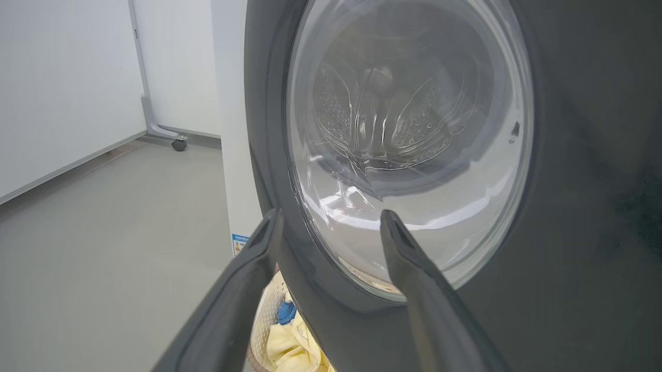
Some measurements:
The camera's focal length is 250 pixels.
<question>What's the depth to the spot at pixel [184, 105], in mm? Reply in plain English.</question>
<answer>The spot at pixel [184, 105] lies at roughly 1076 millimeters from the camera.</answer>
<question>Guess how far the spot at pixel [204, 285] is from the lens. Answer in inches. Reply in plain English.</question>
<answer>The range from the camera to the spot at pixel [204, 285] is 23.1 inches.</answer>
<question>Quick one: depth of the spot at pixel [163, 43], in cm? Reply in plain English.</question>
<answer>In this image, the depth of the spot at pixel [163, 43] is roughly 95.0 centimeters.</answer>
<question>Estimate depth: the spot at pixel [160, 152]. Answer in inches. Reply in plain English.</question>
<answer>The spot at pixel [160, 152] is at a depth of 43.2 inches.</answer>
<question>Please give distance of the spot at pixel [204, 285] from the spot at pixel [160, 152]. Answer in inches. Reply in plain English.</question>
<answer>Measured point to point, the spot at pixel [204, 285] and the spot at pixel [160, 152] are 30.4 inches apart.</answer>
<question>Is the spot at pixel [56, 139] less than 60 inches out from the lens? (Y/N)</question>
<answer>Y</answer>
